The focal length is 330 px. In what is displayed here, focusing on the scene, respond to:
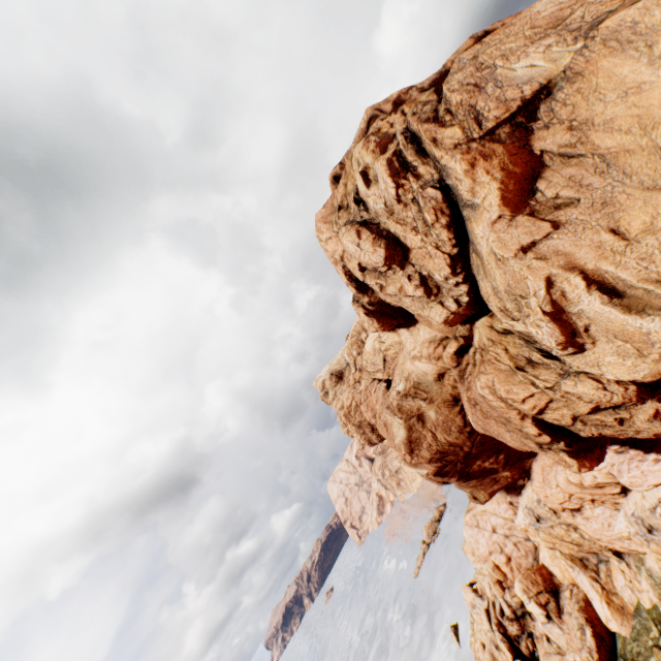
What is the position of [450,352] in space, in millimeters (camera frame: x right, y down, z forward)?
(7560, 1395, 20766)

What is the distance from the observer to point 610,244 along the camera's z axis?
1217cm

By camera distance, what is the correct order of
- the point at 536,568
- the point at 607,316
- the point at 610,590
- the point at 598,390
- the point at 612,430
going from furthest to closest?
1. the point at 536,568
2. the point at 610,590
3. the point at 612,430
4. the point at 598,390
5. the point at 607,316

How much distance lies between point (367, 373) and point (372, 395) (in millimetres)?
5638

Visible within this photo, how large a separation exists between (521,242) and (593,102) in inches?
245

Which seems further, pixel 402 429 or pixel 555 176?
pixel 402 429

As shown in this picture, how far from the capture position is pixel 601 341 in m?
12.9

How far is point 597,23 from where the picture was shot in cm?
1377

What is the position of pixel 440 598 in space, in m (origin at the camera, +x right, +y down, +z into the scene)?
(19.58, 47.72, 58.84)

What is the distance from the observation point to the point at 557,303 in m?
12.9

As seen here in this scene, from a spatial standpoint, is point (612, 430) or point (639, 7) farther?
point (612, 430)

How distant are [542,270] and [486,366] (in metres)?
6.67

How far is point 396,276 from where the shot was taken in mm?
18922

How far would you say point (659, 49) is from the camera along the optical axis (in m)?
11.7

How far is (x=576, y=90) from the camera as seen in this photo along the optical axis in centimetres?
1419

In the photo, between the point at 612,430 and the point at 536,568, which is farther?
the point at 536,568

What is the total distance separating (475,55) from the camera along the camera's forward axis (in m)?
18.1

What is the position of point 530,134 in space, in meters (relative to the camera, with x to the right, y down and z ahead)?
(9.12, -8.93, 15.09)

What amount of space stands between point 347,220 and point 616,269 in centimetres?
1335

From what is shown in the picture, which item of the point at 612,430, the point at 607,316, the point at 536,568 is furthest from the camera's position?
the point at 536,568

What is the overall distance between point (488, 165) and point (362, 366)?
6446 cm

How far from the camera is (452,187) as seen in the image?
16141 mm

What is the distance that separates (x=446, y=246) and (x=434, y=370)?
11.7 meters
